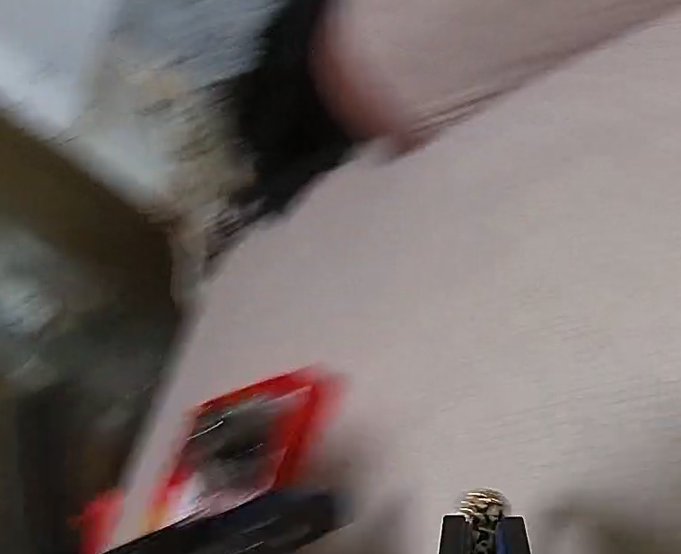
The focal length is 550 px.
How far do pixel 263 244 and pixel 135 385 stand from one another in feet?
2.143

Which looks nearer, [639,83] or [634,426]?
[634,426]

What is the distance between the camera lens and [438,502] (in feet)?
0.824

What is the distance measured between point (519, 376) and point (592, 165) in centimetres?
15.2

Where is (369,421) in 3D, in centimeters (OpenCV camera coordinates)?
(1.7, 9.2, 34.7)

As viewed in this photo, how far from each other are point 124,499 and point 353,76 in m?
0.769

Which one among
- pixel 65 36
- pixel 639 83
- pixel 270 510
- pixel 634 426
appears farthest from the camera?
pixel 65 36

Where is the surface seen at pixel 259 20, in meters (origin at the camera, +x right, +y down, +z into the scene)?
(-0.145, -0.405, 0.801)

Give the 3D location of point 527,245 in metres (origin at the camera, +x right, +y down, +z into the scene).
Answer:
(0.112, -0.021, 0.322)

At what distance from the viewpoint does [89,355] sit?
50.75 inches

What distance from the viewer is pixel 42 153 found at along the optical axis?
134.1cm

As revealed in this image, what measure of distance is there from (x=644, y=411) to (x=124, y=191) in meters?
1.461

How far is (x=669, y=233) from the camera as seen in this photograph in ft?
0.753

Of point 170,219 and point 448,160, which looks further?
point 170,219

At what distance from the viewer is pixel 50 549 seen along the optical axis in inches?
6.74

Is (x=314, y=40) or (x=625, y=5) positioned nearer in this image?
(x=625, y=5)

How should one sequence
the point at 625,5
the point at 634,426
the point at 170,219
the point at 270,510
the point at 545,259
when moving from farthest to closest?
1. the point at 170,219
2. the point at 625,5
3. the point at 545,259
4. the point at 270,510
5. the point at 634,426

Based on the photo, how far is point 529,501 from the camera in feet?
0.670

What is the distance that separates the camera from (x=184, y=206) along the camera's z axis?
42.17 inches

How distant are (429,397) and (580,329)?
0.103 m

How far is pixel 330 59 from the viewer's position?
0.704 meters

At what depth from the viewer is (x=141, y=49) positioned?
1.012 meters

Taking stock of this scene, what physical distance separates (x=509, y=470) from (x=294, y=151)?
71.5 centimetres
